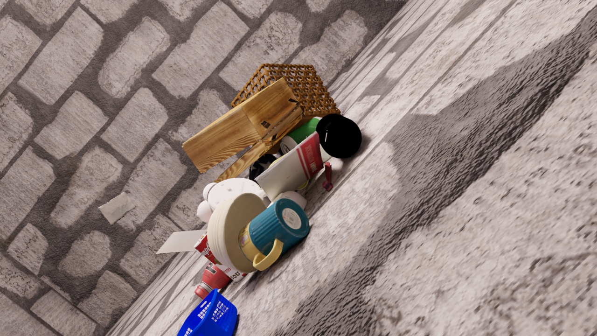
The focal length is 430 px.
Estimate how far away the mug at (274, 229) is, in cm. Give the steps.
Edge pixels: (245, 256), (302, 209)
Actual size parallel to the image plane ~ 12.9 cm
Apparent size = sqrt((302 - 245)**2 + (256 - 209)**2) = 74 px
Distance from the camera = focal length * actual size / apparent size = 430 * 12.9 / 74 = 75.0 cm
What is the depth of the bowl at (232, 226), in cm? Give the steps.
Edge pixels: (244, 193), (243, 272)
Actual size parallel to the image plane ~ 15.4 cm
Apparent size = sqrt((244 - 243)**2 + (272 - 193)**2) = 79 px
Distance from the camera = focal length * actual size / apparent size = 430 * 15.4 / 79 = 83.8 cm
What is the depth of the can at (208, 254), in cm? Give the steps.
Edge pixels: (198, 238), (239, 280)
Actual size parallel to the image plane ~ 12.5 cm
Apparent size = sqrt((239 - 198)**2 + (280 - 238)**2) = 59 px
Distance from the camera = focal length * actual size / apparent size = 430 * 12.5 / 59 = 91.1 cm
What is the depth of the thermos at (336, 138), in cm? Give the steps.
Edge pixels: (316, 131), (360, 131)
Actual size parallel to the image plane ~ 9.7 cm
Apparent size = 360 - 316 = 44 px
Distance from the camera = focal length * actual size / apparent size = 430 * 9.7 / 44 = 94.8 cm
